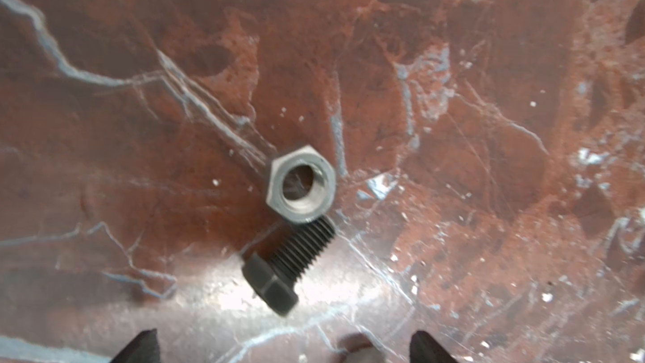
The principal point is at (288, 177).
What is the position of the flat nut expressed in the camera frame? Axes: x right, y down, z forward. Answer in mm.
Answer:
5, 2, 115
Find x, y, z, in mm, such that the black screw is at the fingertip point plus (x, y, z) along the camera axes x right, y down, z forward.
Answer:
0, -21, 10
